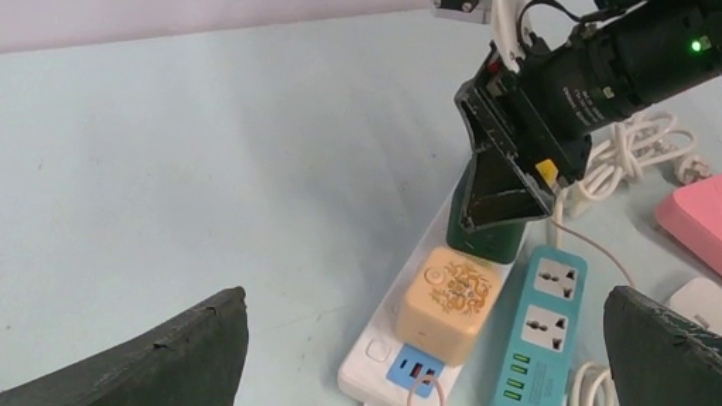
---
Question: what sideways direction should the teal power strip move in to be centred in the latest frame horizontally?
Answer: left

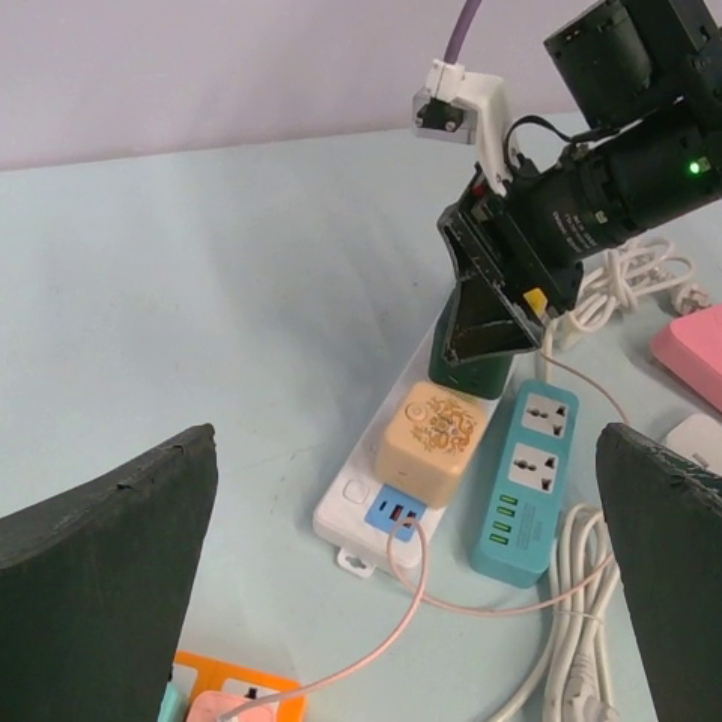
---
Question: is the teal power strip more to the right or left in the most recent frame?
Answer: right

